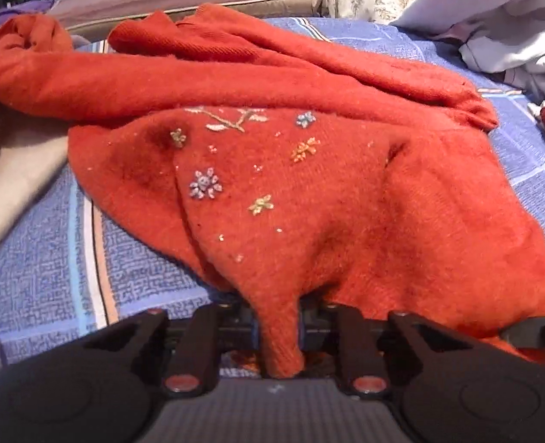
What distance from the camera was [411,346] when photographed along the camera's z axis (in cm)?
7.2

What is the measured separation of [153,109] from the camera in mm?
225

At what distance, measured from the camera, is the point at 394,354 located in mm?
82

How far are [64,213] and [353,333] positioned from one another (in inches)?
6.98

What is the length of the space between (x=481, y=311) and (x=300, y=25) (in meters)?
0.494

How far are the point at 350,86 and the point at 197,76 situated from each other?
0.151 metres

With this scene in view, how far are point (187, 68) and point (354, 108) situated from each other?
0.151m

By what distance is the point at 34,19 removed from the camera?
11.59 inches

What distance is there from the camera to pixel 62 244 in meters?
0.155

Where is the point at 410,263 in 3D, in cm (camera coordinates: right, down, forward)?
(6.9, 2.1, 15.1)

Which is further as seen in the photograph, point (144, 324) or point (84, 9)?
point (84, 9)

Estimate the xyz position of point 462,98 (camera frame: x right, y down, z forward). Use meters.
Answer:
(0.238, -0.154, 0.331)

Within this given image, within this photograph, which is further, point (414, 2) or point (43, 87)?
point (414, 2)

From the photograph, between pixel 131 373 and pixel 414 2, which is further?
pixel 414 2

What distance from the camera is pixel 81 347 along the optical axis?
66 mm

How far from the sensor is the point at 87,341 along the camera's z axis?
0.232 ft

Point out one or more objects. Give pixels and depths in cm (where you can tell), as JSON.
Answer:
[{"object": "orange knit sweater", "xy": [315, 177]}, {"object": "blue patterned bed cover", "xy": [39, 263], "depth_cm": 14.4}]

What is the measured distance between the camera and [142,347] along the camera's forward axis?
0.236 ft
